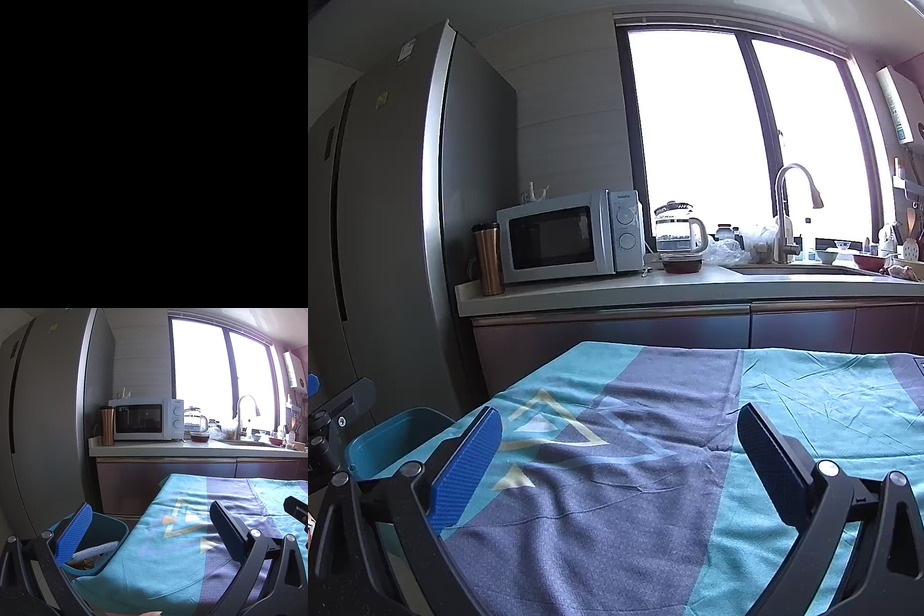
A string stretched from the copper tumbler at <107, 425> to the microwave at <145, 419> would measure 23 cm.
Measured from the camera, the microwave at <145, 419> is 81 cm away.
As far as I can tell, the copper tumbler at <107, 425> is 68 cm from the camera.
Looking through the camera, the tall grey fridge at <43, 426> is about 52 cm away.
